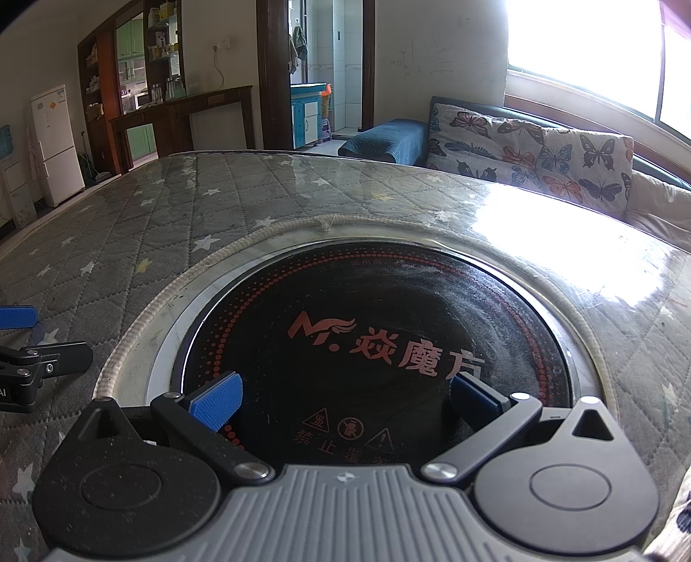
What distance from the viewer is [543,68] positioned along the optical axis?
1.582 metres

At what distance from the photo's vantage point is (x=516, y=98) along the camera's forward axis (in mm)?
1517

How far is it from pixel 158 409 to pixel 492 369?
16.6 cm

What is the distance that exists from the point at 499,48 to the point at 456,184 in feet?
5.602

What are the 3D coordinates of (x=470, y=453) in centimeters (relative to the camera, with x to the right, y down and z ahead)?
(2.7, 3.3, 6.2)

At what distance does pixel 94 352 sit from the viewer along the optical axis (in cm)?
16.7

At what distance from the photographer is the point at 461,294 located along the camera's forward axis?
222 millimetres

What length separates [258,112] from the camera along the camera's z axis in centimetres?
204.9

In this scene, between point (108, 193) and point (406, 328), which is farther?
point (108, 193)

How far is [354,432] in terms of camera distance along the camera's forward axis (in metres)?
0.143

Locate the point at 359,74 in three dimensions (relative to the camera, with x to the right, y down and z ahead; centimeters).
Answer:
(14.8, -286.9, 330.4)

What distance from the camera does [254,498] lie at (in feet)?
0.158

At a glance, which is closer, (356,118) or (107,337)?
(107,337)

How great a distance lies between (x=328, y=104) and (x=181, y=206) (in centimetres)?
357.2

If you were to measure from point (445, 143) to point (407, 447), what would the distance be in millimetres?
1642

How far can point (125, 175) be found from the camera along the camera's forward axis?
0.505 metres

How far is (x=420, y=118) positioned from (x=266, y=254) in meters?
1.813

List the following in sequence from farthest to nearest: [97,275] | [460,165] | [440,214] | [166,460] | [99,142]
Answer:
[99,142] → [460,165] → [440,214] → [97,275] → [166,460]

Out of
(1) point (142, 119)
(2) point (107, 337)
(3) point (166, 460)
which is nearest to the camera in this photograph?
(3) point (166, 460)

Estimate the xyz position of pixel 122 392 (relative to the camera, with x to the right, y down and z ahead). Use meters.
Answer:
(-0.132, 0.053, 0.150)

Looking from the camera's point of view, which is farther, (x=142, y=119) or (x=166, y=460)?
(x=142, y=119)

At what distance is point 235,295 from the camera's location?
0.219m

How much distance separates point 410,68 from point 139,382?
6.652 feet
